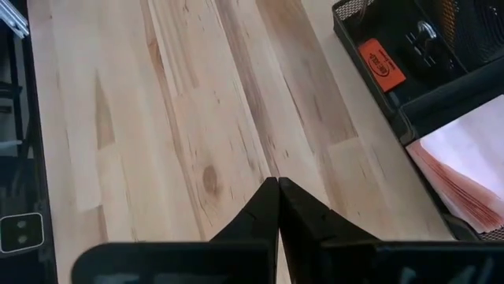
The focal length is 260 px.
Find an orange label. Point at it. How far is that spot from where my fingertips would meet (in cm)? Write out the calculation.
Where the fingertips would meet: pixel (281, 186), depth ≈ 10.9 cm
Orange label: pixel (381, 65), depth ≈ 21.6 cm
Ahead = object depth - fingertip depth = 21.6 - 10.9 = 10.7 cm
Right of the fingertips ≈ 9.5 cm
Down from the fingertips ≈ -8.4 cm
Total distance = sqrt(ahead^2 + right^2 + down^2) = sqrt(10.7^2 + 9.5^2 + (-8.4)^2) = 16.6 cm
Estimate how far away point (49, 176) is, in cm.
35.1
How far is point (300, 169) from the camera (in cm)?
23.8
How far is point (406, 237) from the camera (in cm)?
20.3
